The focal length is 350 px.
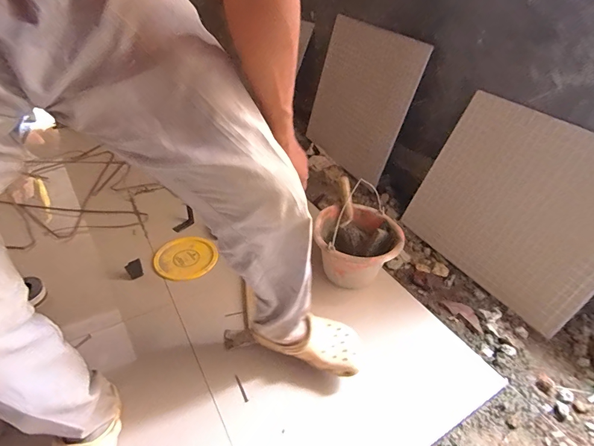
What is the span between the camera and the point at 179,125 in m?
0.419

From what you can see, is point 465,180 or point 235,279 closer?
point 235,279

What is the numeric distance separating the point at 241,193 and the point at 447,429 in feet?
2.178

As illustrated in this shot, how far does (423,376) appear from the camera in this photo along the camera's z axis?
2.685ft

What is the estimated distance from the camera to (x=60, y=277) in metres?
0.956

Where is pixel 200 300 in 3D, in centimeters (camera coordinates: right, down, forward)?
(-26.3, 21.0, 95.5)

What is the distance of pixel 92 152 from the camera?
1.424 m

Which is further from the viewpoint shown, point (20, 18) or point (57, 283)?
point (57, 283)

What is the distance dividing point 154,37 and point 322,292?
0.785 meters

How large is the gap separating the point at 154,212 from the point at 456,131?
109.8cm

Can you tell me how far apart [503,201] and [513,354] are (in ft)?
1.683

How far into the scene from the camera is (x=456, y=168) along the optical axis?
1266mm

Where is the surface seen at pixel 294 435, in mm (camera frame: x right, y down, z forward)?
(-5, 416, 688)

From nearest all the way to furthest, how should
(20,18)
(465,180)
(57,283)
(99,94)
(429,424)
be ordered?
(20,18), (99,94), (429,424), (57,283), (465,180)

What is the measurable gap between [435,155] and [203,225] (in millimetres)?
887

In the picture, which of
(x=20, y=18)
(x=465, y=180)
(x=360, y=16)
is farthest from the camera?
(x=360, y=16)

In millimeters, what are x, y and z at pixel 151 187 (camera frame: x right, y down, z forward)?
(-543, -131, 1311)

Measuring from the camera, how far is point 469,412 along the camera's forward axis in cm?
75.3

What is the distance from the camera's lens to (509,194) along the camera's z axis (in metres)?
1.139

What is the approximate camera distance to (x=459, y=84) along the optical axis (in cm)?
118.4

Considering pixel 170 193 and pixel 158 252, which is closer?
pixel 158 252

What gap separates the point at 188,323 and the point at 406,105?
110.8 cm

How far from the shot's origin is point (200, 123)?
16.52 inches
